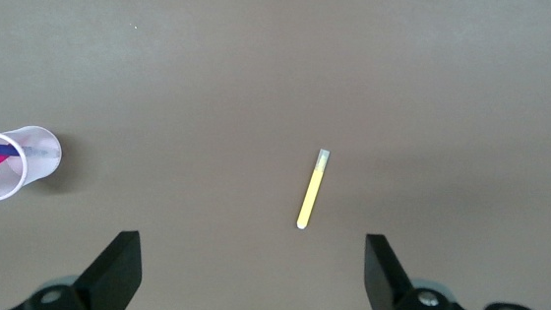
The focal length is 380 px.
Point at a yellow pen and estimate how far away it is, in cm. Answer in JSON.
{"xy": [311, 190], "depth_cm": 61.7}
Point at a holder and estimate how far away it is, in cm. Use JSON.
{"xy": [34, 152], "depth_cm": 51.5}
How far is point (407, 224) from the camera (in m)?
0.636
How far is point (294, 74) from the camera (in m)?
0.608
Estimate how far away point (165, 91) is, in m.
0.595
